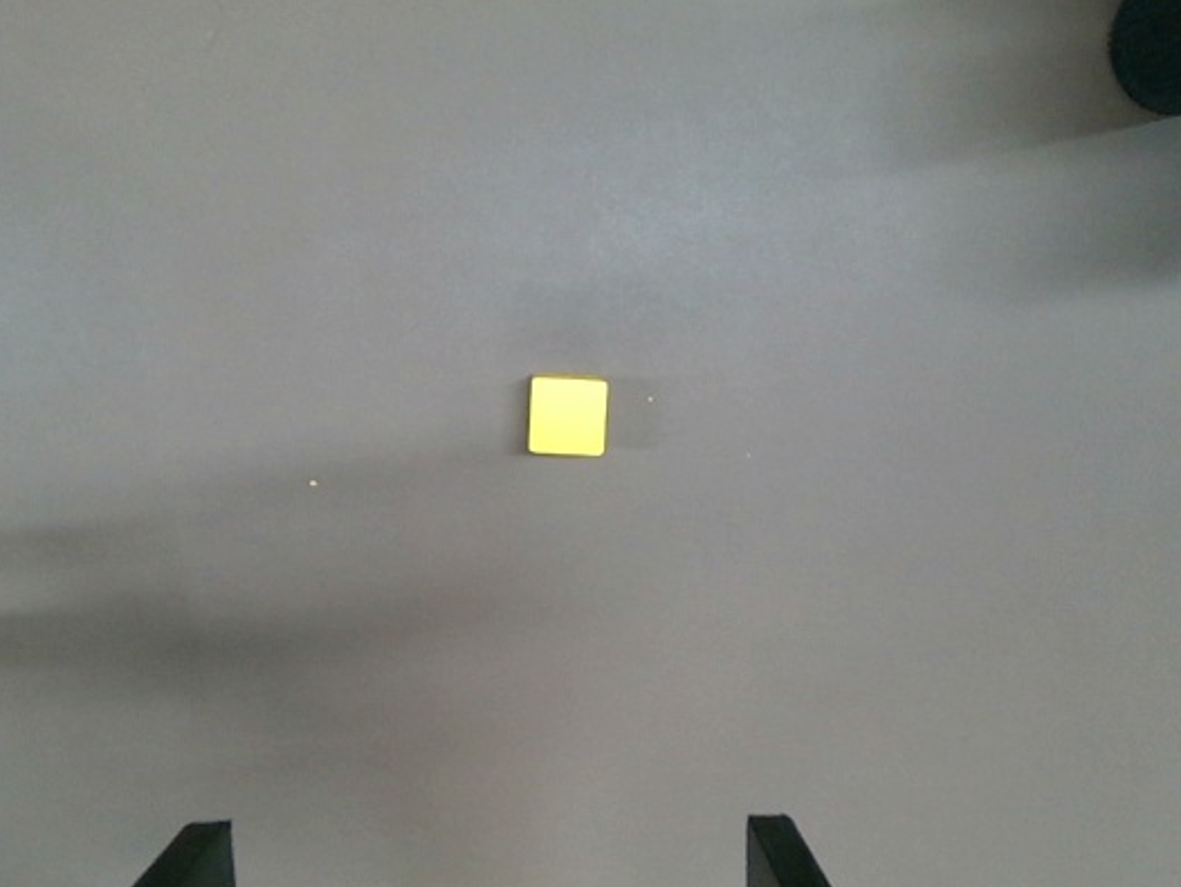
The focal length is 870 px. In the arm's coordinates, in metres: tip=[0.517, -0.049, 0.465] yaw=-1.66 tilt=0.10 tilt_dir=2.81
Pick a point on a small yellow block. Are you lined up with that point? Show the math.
Small yellow block: at (566, 403)
Spot straight below the gripper: (542, 463)
Offset right in the image ~ 0.018 m
Offset up in the image ~ 0.047 m
Image right, in the arm's axes = (cos(yaw), sin(yaw)) = (cos(-1.66), sin(-1.66)) = (-0.089, -0.996)
Image up, in the arm's axes = (-sin(yaw), cos(yaw)) = (0.996, -0.089)
Move = offset right * image right + offset up * image up = 0.018 * (-0.089, -0.996) + 0.047 * (0.996, -0.089) = (0.045, -0.022) m
New position = tip + move = (0.517, -0.049) + (0.045, -0.022) = (0.562, -0.071) m
Distance to move = sqrt(0.045**2 + (-0.022)**2) = 0.050 m
Lined up (within 0.02 m)? 0.050 >= 0.02, so no
